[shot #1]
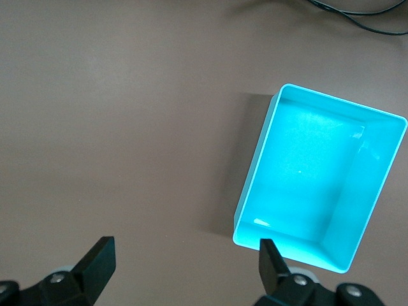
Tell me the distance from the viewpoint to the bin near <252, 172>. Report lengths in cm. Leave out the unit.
49.8
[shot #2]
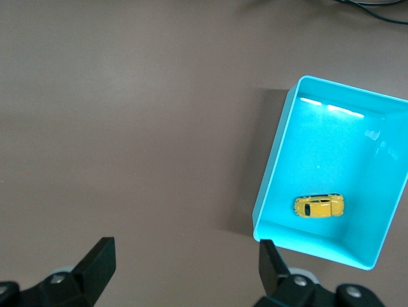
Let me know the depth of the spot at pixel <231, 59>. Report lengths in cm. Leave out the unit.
53.5
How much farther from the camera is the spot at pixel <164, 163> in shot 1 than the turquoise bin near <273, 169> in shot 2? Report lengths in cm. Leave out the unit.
10.9
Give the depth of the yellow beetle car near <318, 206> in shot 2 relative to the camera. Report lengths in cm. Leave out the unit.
52.6
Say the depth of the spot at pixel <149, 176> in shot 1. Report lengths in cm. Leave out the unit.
57.5
